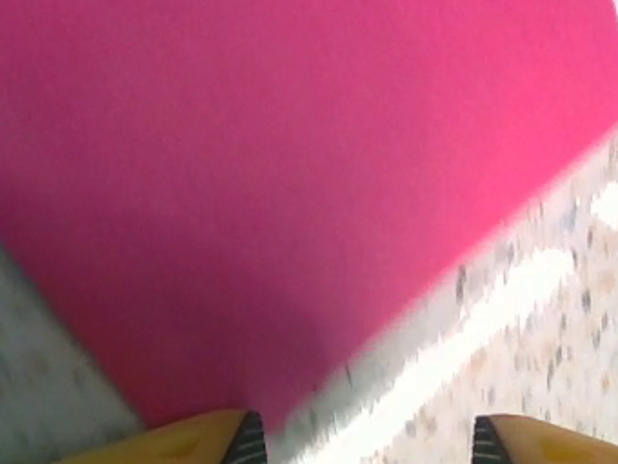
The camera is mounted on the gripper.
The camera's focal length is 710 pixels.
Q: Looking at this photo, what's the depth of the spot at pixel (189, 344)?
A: The spot at pixel (189, 344) appears at a camera distance of 89 millimeters.
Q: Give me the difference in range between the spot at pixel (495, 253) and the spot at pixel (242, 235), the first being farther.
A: Along the optical axis, the spot at pixel (495, 253) lies beyond the spot at pixel (242, 235) by 25 millimeters.
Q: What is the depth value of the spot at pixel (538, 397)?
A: The range from the camera to the spot at pixel (538, 397) is 130 millimeters.
